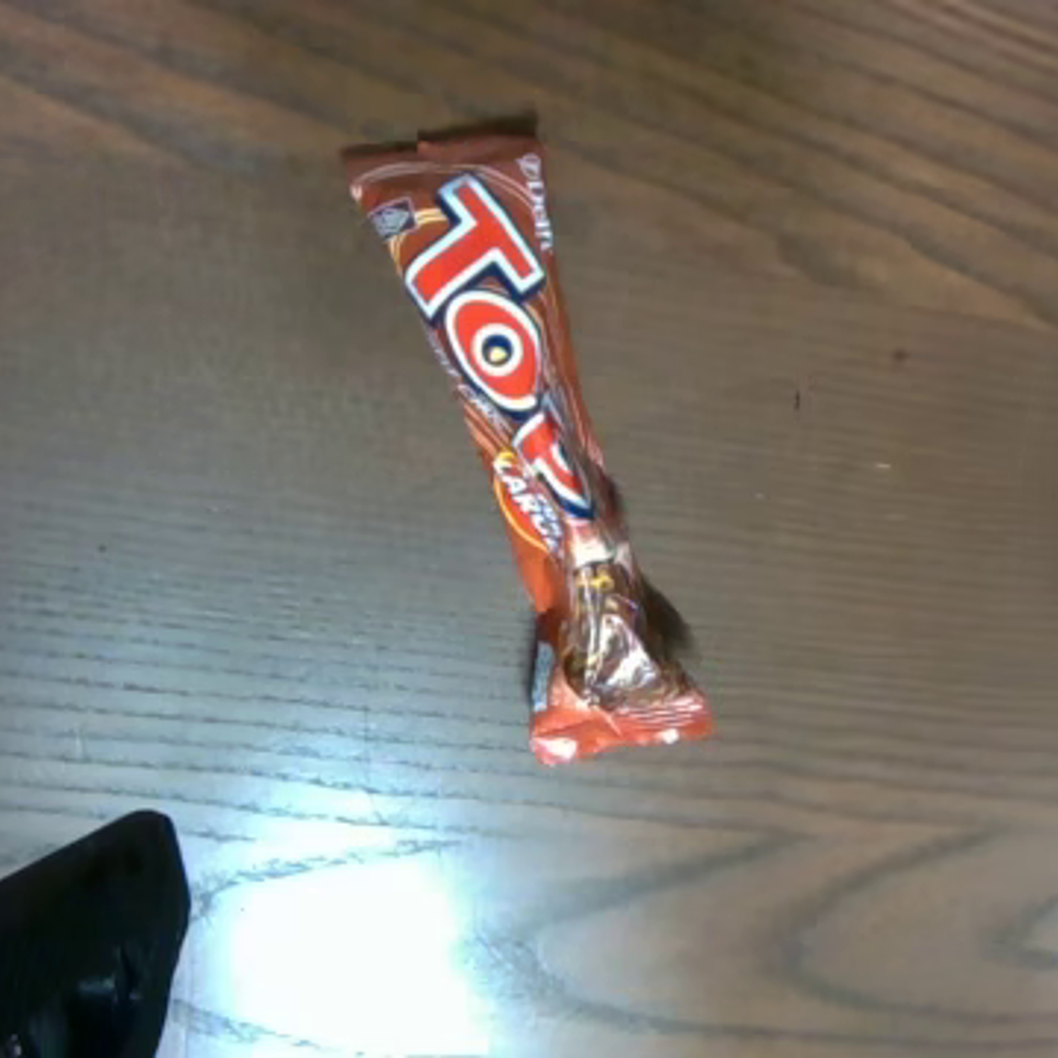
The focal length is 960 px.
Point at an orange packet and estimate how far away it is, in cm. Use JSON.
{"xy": [448, 192], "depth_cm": 23.4}
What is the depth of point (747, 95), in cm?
27.5
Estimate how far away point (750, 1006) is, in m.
0.331
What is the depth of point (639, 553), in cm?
28.9
